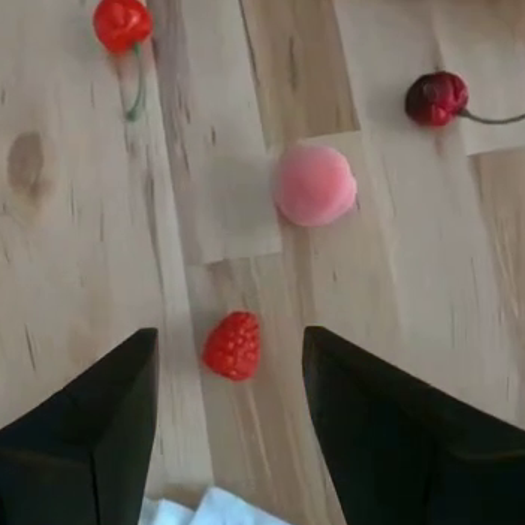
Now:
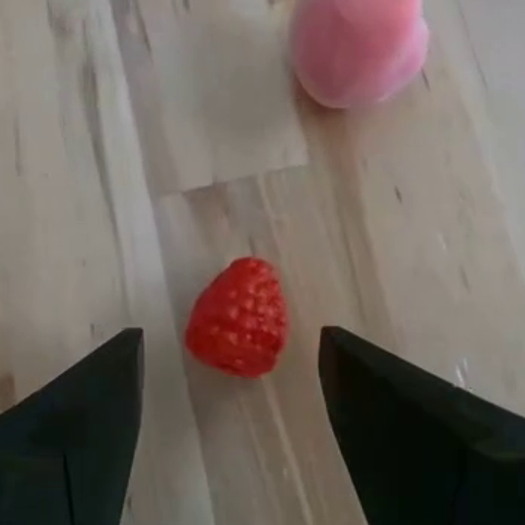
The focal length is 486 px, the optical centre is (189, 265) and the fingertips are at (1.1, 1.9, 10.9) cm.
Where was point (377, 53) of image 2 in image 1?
[322, 204]
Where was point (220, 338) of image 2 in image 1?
[223, 359]
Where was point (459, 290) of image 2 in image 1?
[364, 337]
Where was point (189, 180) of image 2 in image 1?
[208, 256]
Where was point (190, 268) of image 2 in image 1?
[206, 312]
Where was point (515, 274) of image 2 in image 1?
[398, 329]
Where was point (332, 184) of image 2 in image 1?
[295, 266]
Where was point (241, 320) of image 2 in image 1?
[235, 350]
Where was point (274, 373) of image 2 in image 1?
[251, 379]
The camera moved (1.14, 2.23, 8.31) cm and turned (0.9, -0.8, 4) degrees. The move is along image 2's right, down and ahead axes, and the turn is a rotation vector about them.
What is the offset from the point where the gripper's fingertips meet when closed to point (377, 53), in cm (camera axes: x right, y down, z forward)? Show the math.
In image 1: (322, 204)
Lens distortion: small
Without the rotation = (322, 204) rotated by (-0.9, 0.8, -4) degrees = (325, 202)
Shift in y = 202 - 53 = 149 px
Pixels from centre = 202 - 265 = -63 px
Depth = (focal length · move down - pixels from centre · move ahead) / shift = (486 · 2.23 - (-63) · 8.31) / 149 = (1083.78 - (-523.53)) / 149 = 1607.31 / 149 = 10.8 cm
Right of the camera = (x - centre x) · depth / focal length = (377 - 189) · 10.8 / 486 = 4.2 cm
Down from the camera = (y - centre y) · depth / focal length = (53 - 265) · 10.8 / 486 = -4.7 cm
From the fingertips = (right, down, depth) - fingertips = (4.2, -4.7, 10.8) - (1.1, 1.9, 10.9) = (3.1, -6.6, -0.1) cm
Between the fingers? no
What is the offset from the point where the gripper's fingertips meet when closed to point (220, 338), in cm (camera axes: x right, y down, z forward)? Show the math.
In image 1: (223, 359)
Lens distortion: small
Without the rotation = (223, 359) rotated by (-0.9, 0.8, -4) degrees = (237, 364)
Shift in y = 364 - 338 = 26 px
Pixels from centre = 364 - 265 = 99 px
Depth = (focal length · move down - pixels from centre · move ahead) / shift = (486 · 2.23 - 99 · 8.31) / 26 = (1083.78 - 822.69) / 26 = 261.09 / 26 = 10.0 cm
Right of the camera = (x - centre x) · depth / focal length = (220 - 189) · 10.0 / 486 = 0.6 cm
Down from the camera = (y - centre y) · depth / focal length = (338 - 265) · 10.0 / 486 = 1.5 cm
From the fingertips = (right, down, depth) - fingertips = (0.6, 1.5, 10.0) - (1.1, 1.9, 10.9) = (-0.5, -0.4, -0.9) cm
Between the fingers? yes
